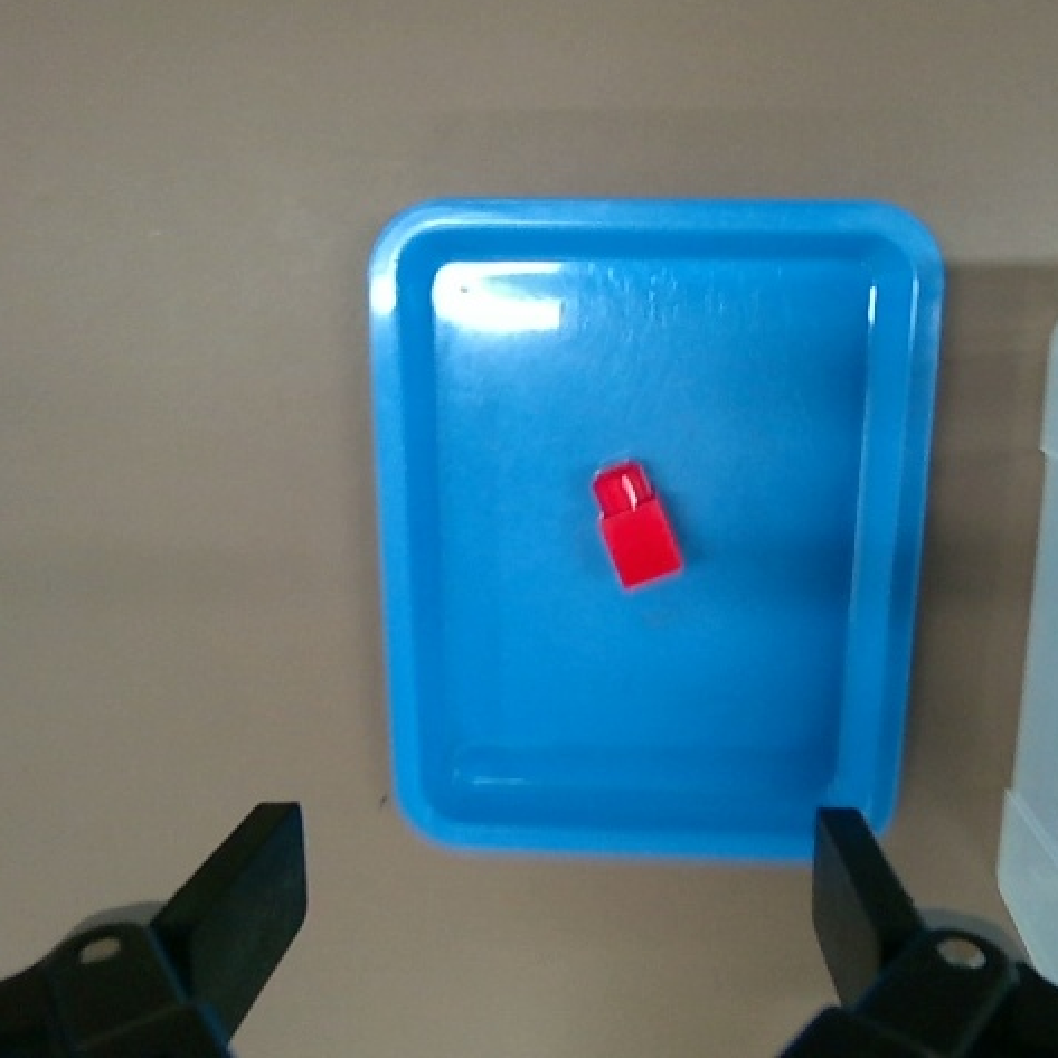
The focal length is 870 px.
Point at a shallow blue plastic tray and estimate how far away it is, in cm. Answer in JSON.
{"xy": [743, 347], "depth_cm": 42.6}
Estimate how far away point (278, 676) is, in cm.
47.6
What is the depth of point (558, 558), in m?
0.454
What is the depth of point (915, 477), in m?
0.418
